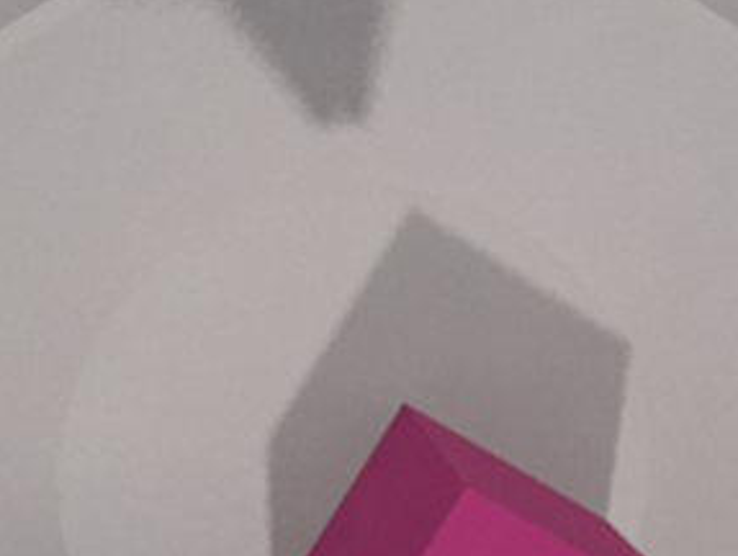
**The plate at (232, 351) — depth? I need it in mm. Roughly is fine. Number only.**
182

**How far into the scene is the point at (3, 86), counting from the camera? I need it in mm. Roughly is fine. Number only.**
152

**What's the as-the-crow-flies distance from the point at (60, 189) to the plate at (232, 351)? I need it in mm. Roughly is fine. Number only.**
39

